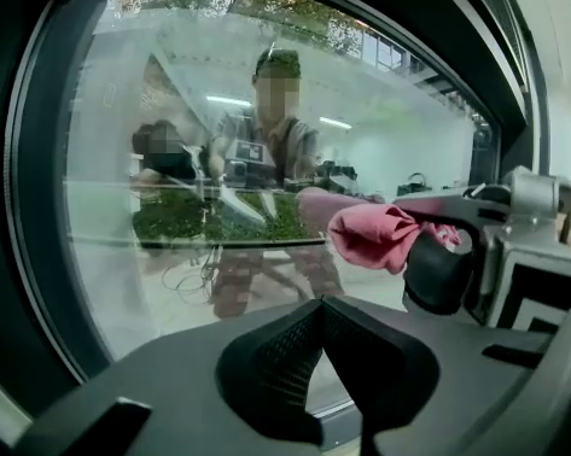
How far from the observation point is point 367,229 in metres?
0.144

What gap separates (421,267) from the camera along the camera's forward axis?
12.1 centimetres

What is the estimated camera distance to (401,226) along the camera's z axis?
5.18 inches

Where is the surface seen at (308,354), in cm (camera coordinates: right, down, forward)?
(1.0, 7.0, 9.1)

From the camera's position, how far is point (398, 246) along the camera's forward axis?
0.450 feet

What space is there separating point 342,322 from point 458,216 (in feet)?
0.374

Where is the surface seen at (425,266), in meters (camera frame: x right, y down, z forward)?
(0.110, 0.033, 0.119)

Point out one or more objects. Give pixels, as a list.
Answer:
- cloth [368,237]
- glass [173,85]

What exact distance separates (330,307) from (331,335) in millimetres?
18

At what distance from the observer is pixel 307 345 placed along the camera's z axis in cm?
9.0

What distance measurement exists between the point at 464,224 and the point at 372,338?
111mm

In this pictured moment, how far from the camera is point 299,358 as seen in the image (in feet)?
0.278

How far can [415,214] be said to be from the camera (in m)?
0.130

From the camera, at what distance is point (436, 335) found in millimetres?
50
